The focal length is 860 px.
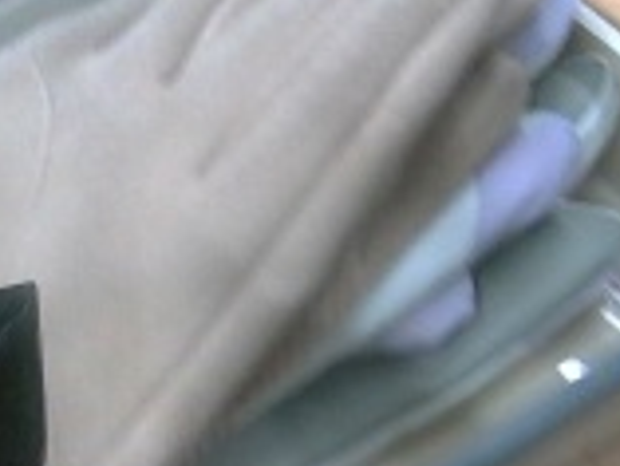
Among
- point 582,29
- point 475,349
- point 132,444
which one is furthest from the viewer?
point 582,29

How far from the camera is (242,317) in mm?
163

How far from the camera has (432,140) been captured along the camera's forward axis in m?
0.186

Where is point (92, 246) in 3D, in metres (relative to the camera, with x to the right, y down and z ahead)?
(-0.043, 0.003, 0.169)

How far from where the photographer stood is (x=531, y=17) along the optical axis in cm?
20.5

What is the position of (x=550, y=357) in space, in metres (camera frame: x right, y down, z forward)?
(0.063, 0.033, 0.230)

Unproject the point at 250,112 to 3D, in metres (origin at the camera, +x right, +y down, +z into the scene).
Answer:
(-0.012, -0.024, 0.175)

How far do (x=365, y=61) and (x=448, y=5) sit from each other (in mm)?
23

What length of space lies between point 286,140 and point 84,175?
42mm

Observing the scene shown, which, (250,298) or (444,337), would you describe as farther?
(444,337)

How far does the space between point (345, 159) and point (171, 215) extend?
0.036 meters

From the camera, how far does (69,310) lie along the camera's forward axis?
166 millimetres

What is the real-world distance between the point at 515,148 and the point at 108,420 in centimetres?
10.7

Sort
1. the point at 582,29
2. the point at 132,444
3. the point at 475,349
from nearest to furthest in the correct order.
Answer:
the point at 132,444, the point at 475,349, the point at 582,29

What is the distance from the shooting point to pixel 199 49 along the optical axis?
0.617 ft

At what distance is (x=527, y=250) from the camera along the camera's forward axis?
0.694 ft

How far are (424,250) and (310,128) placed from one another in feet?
0.128

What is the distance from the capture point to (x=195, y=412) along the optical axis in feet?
0.532

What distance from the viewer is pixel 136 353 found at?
0.532 feet

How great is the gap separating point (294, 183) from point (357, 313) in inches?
1.39

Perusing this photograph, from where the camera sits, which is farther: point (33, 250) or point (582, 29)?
point (582, 29)

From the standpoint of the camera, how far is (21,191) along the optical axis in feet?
0.583
